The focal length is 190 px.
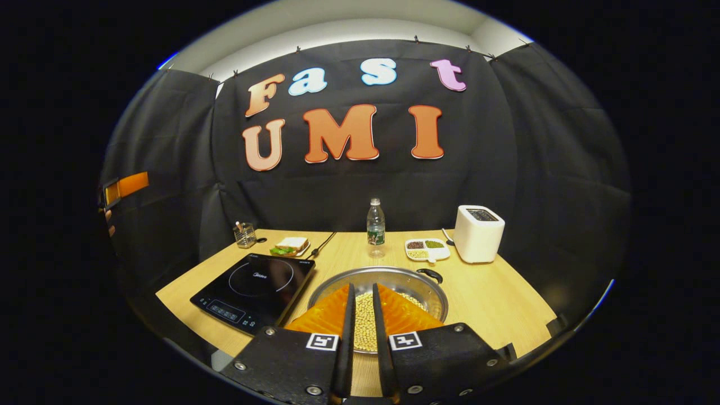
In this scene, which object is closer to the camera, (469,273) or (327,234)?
(469,273)

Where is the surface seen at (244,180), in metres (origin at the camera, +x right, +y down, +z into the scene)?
(-0.702, -0.183, 0.906)

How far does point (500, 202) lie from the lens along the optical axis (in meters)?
0.777

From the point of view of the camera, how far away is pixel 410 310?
0.345 feet

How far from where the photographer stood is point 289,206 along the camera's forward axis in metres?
0.907

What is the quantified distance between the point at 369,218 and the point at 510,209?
0.859m

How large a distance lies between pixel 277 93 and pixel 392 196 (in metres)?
0.931

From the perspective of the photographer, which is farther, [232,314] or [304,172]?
[304,172]

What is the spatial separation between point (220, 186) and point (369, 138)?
972 millimetres

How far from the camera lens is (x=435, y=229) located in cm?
86.4

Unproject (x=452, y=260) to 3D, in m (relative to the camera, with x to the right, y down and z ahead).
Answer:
(0.308, 0.202, 0.525)

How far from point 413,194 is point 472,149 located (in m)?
0.416

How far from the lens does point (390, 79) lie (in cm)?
67.5

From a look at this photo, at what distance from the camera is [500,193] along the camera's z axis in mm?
763

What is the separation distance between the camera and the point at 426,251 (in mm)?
587

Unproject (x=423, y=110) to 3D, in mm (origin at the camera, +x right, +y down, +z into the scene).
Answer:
(298, -525, 707)

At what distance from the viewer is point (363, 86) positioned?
0.701m

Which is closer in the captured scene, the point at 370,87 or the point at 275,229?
the point at 370,87

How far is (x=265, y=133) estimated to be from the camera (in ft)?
2.656

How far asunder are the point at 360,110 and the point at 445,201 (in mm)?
648

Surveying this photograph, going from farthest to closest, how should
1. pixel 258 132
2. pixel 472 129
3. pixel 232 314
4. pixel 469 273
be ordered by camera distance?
pixel 258 132
pixel 472 129
pixel 469 273
pixel 232 314

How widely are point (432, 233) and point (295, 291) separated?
618mm

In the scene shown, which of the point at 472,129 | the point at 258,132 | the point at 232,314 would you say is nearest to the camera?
the point at 232,314
